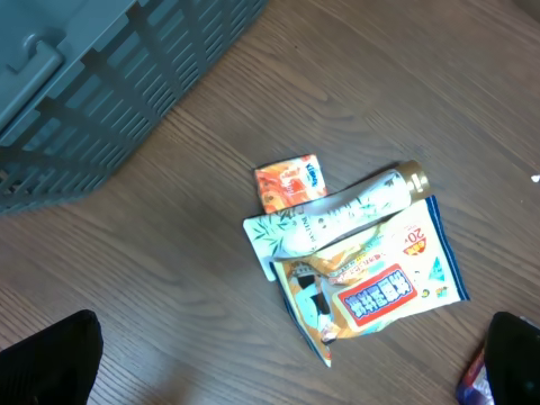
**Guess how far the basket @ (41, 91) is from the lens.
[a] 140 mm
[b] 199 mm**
b

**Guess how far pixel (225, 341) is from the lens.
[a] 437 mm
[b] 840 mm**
a

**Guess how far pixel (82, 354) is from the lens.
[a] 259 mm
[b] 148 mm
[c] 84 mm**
c

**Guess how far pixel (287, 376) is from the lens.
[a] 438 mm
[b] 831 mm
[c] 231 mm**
a

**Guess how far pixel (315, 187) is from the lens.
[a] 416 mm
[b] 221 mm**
a

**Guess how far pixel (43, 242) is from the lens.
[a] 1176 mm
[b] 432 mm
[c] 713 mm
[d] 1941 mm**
b

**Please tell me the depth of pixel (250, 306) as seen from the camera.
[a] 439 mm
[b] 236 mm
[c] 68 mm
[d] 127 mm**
a

